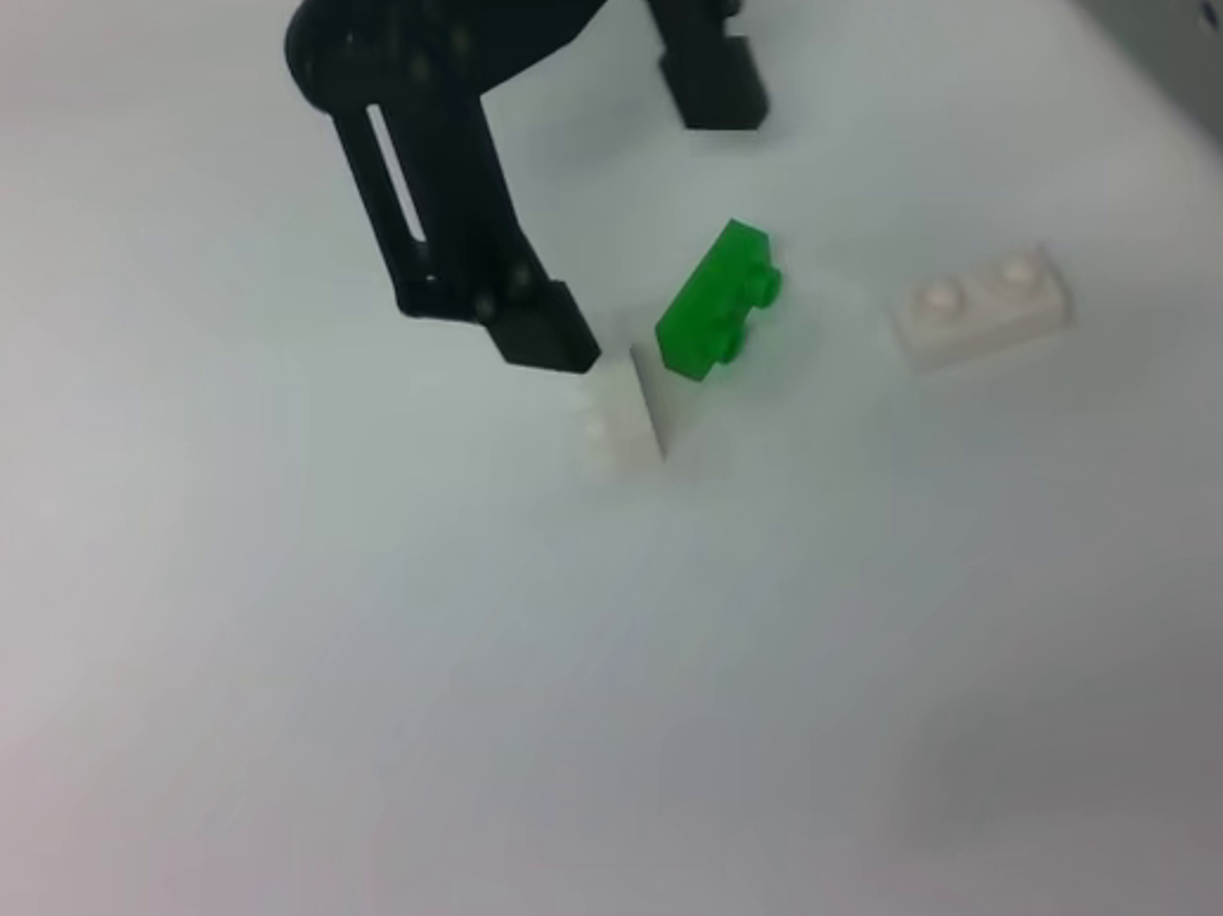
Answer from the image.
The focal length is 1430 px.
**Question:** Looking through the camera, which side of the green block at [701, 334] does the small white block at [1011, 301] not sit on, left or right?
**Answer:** left

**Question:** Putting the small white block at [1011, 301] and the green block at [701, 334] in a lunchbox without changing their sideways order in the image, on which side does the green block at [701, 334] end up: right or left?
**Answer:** left

